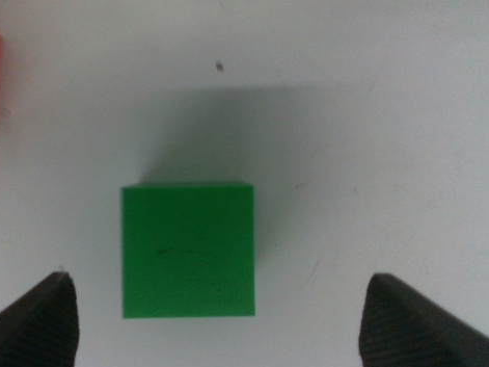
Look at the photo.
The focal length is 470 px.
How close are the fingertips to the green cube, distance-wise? Distance is 56 millimetres.
